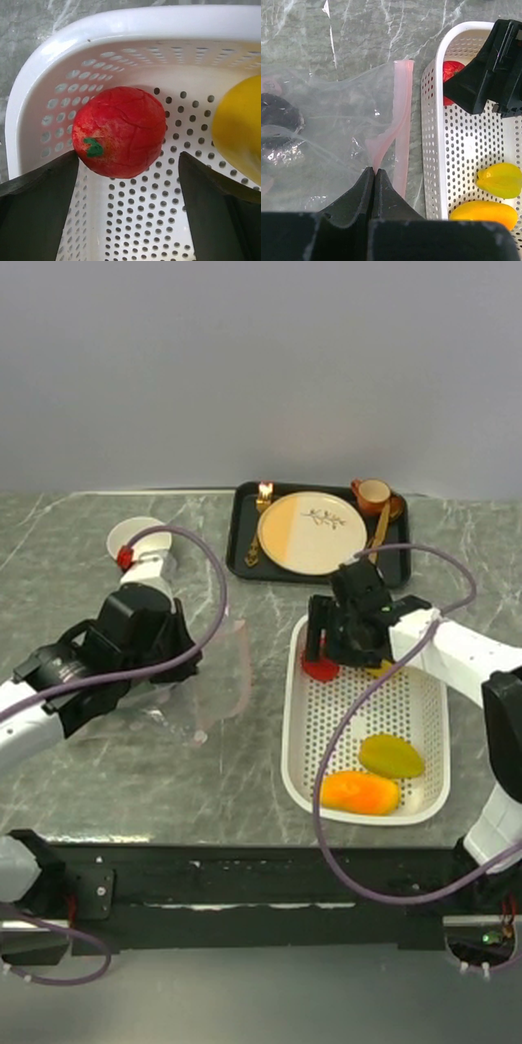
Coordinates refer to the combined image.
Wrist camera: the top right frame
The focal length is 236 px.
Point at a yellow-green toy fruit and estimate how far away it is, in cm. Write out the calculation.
Position in the image: (500, 179)
Edge pixels: (499, 163), (499, 197)
Span in pixels = 197 - 163 = 34 px
Actual span ~ 5.8 cm
Distance from the camera = focal length * actual span / span in pixels = 236 * 5.8 / 34 = 40.3 cm
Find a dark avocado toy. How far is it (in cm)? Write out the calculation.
Position in the image: (268, 113)
Edge pixels: (270, 124), (273, 94)
Span in pixels = sqrt((273 - 270)**2 + (124 - 94)**2) = 30 px
Actual span ~ 3.9 cm
Distance from the camera = focal length * actual span / span in pixels = 236 * 3.9 / 30 = 30.7 cm
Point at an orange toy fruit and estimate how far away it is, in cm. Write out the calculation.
Position in the image: (484, 214)
Edge pixels: (456, 207), (517, 219)
Span in pixels = sqrt((517 - 456)**2 + (219 - 207)**2) = 62 px
Actual span ~ 10.6 cm
Distance from the camera = focal length * actual span / span in pixels = 236 * 10.6 / 62 = 40.3 cm
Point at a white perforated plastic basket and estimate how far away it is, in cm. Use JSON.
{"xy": [430, 138], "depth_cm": 33.4}
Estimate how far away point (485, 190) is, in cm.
39.9
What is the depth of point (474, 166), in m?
0.422
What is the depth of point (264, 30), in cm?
30.0
